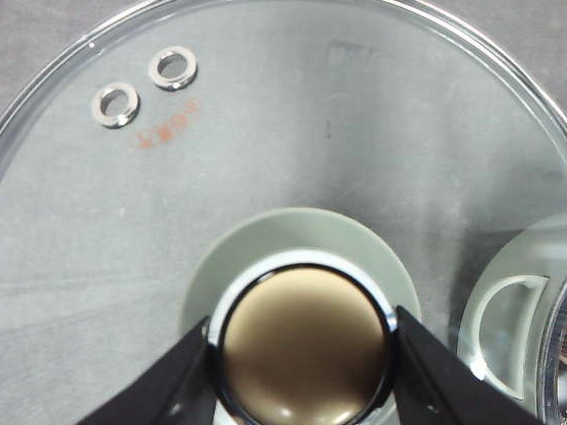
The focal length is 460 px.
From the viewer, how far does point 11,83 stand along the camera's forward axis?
42.9cm

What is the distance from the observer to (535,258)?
0.955 feet

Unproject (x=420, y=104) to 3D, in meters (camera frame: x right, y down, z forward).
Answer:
(0.127, -0.100, 0.420)

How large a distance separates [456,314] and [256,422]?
32.4 centimetres

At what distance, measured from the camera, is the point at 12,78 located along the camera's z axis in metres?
0.43

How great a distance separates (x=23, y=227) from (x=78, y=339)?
0.349 ft

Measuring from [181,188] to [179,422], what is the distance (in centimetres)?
33.3

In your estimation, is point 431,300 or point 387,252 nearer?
point 387,252

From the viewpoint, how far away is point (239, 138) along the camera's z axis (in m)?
0.42

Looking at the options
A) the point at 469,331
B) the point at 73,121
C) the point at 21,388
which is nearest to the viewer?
the point at 469,331

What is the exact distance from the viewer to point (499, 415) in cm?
7.6

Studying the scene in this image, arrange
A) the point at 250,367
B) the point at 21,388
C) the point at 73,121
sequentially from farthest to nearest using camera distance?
1. the point at 73,121
2. the point at 21,388
3. the point at 250,367

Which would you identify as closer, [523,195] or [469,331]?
[469,331]

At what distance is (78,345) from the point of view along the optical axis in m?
0.39

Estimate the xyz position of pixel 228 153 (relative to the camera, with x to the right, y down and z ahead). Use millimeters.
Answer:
(-49, -53, 416)

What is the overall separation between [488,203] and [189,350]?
0.36 metres

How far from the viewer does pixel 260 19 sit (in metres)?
0.44

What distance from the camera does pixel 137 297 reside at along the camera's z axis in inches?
15.62

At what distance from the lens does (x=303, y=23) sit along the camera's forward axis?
17.12 inches

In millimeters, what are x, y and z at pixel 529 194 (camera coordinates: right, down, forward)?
(221, -16, 404)

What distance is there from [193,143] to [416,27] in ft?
0.91

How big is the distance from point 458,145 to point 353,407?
35.5cm
